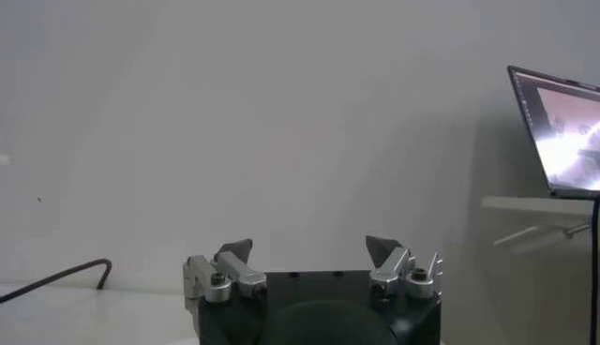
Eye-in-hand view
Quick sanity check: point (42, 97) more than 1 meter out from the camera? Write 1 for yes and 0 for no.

0

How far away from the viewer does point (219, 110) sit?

0.528 meters.

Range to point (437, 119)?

0.588 meters.

